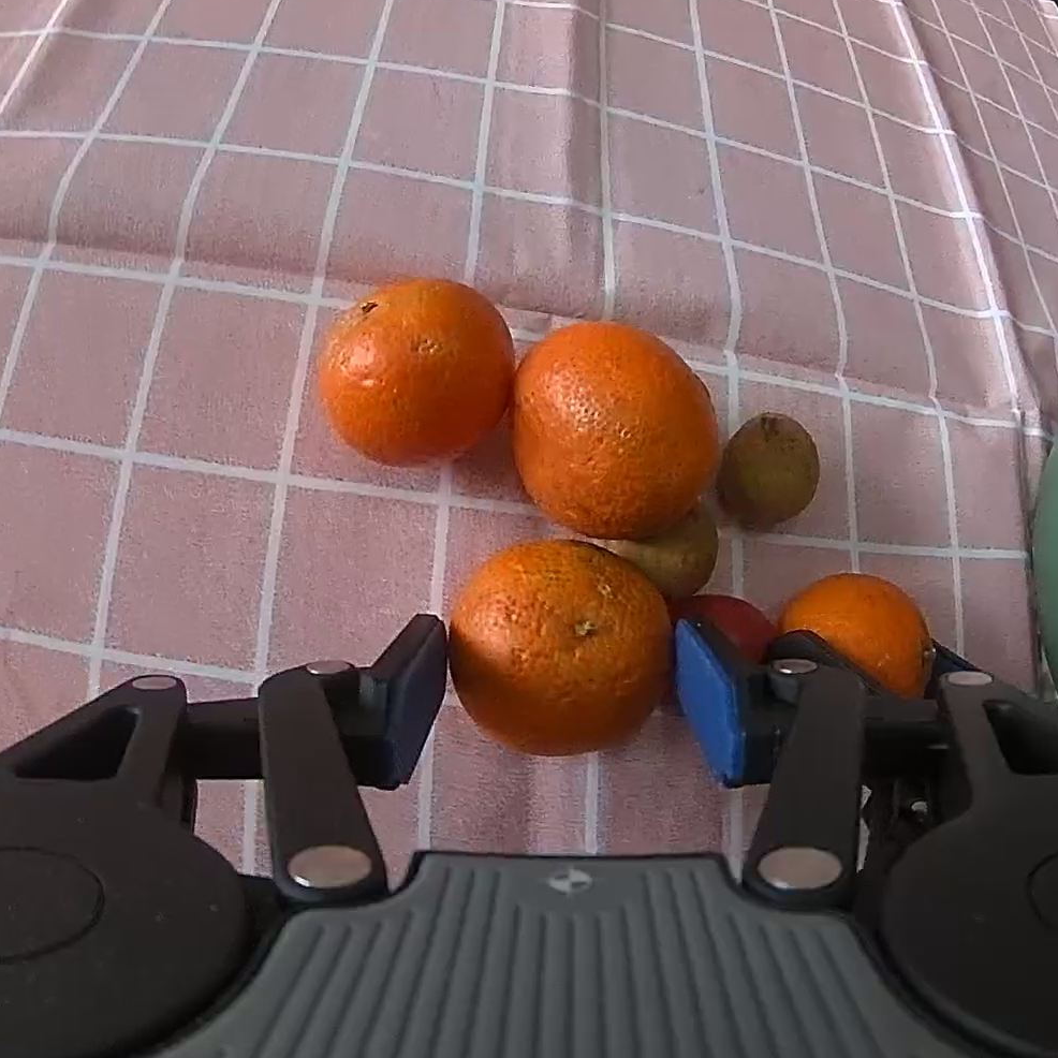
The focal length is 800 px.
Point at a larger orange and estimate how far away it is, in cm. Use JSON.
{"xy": [614, 427], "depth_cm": 15.3}
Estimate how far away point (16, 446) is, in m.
0.16
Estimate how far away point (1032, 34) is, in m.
0.39
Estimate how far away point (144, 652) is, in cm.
15.6
